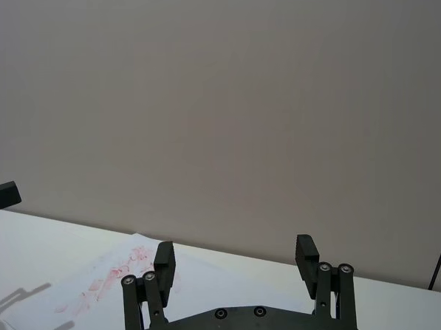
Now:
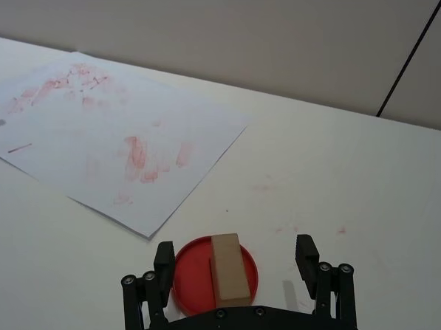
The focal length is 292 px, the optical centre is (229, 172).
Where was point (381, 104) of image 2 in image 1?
[431, 278]
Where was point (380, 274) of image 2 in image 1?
out of view
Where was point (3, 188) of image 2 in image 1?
out of view
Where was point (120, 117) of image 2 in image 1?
[175, 310]
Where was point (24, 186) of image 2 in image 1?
out of view
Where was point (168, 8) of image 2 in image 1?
[219, 201]
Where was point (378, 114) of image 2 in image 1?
[430, 287]
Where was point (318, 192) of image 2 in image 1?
out of view
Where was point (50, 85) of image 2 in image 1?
[113, 275]
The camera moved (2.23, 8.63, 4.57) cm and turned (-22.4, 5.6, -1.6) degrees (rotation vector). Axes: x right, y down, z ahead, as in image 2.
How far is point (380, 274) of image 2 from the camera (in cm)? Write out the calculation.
In image 1: out of view, so can't triangulate
Depth by eye ≈ 25.6 cm
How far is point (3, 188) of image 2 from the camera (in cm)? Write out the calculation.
In image 1: out of view, so can't triangulate
Depth by eye ≈ 26.2 cm
